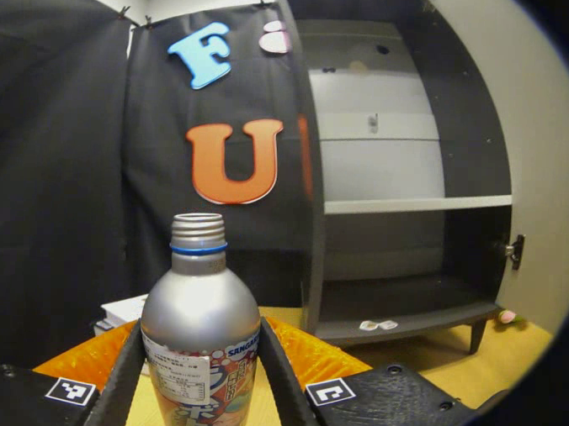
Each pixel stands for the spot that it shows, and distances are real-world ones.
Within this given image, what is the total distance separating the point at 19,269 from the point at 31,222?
0.168 meters

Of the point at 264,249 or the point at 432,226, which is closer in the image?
the point at 432,226

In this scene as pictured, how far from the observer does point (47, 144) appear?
530 millimetres

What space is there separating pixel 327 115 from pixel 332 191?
0.668 ft

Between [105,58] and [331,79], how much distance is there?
79.2cm

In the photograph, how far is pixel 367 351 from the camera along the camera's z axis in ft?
1.483

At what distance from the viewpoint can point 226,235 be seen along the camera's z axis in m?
0.786

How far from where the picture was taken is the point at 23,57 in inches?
14.77

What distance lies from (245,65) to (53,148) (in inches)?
28.11

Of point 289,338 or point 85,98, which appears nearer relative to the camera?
point 289,338

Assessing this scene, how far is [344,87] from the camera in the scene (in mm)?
596

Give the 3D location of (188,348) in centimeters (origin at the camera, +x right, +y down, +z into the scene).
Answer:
(-3.5, 6.4, 9.3)

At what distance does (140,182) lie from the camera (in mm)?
783

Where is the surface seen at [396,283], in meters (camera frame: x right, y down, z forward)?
(0.256, 0.171, 0.542)

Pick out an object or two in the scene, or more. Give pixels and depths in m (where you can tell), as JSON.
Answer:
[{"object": "pale shelf", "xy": [418, 204], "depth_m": 0.322}, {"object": "silver metal bottle", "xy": [200, 335], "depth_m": 0.095}, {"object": "dark cabinet", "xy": [397, 176], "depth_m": 0.593}, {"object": "wooden table", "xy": [431, 360]}]

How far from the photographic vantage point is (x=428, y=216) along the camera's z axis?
1.920 feet

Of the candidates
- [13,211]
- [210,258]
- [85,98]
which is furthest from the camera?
[85,98]

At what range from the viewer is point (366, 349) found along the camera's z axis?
18.00 inches
